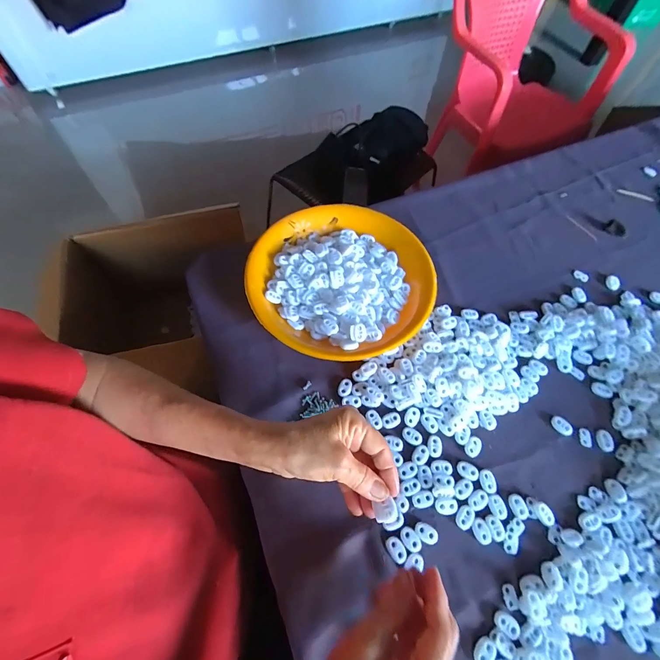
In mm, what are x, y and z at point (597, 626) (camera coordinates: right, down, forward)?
(243, 269, 302)

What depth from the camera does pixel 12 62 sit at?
1.662 metres

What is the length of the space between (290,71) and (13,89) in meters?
1.534

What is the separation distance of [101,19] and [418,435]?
7.189ft

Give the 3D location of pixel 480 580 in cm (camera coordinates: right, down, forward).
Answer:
(14.3, 23.8, 31.6)

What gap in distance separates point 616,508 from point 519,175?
0.522 metres

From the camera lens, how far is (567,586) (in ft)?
1.019

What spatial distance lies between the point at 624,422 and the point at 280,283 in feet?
1.453

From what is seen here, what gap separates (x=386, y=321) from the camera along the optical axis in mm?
418

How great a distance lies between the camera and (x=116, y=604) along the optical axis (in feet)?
0.740

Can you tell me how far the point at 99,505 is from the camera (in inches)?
8.94

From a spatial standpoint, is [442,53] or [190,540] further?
[442,53]

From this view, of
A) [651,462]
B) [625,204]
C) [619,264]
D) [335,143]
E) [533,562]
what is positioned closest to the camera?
[533,562]

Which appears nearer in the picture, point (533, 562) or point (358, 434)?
point (358, 434)

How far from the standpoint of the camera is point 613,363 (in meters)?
0.420

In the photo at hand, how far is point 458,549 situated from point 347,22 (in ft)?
9.515

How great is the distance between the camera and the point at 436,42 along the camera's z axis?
217.6 cm

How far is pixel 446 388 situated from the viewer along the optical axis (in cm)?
39.0

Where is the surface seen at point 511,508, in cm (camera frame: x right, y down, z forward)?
(18.8, 18.5, 34.5)

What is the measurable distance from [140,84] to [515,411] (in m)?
2.306

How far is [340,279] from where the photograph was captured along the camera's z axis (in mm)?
432

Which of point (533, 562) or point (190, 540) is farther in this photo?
point (533, 562)

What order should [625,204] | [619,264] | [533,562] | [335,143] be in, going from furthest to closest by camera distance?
[335,143], [625,204], [619,264], [533,562]
